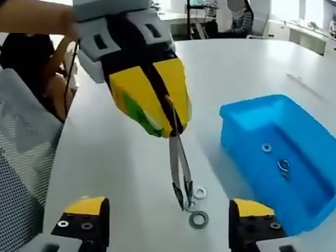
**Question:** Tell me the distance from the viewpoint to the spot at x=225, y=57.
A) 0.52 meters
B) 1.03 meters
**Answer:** A

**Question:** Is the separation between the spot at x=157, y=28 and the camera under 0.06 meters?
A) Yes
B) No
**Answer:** B

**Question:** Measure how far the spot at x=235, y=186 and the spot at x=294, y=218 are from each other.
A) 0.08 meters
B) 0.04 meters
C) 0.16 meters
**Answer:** A

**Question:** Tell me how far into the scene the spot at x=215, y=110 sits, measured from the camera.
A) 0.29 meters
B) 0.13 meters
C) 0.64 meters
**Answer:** A

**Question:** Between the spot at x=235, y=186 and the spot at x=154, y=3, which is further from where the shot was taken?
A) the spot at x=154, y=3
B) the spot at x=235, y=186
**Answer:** A

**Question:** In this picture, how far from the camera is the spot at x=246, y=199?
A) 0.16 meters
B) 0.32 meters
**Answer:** A

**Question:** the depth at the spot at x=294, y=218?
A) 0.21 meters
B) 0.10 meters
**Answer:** B

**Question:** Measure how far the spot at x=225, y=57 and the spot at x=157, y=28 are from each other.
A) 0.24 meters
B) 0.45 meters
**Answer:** B

